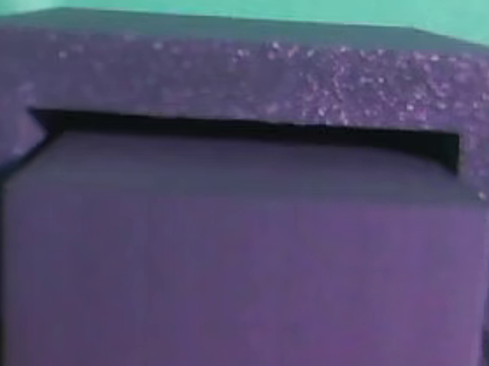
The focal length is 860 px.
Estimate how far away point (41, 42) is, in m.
0.11
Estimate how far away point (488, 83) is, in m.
0.11
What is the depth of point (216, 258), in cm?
9.4
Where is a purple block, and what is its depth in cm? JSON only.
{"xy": [233, 310], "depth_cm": 9.5}
